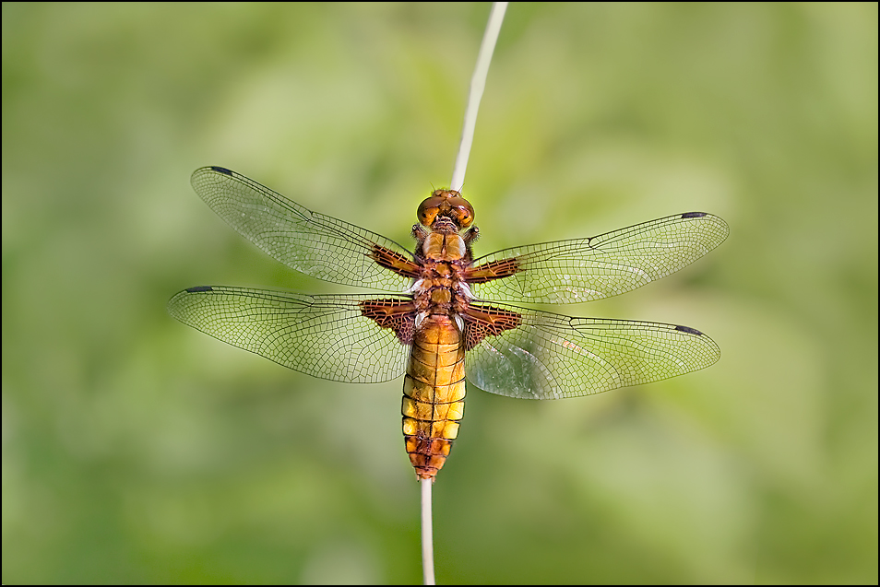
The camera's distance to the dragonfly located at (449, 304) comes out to 12.5 cm.
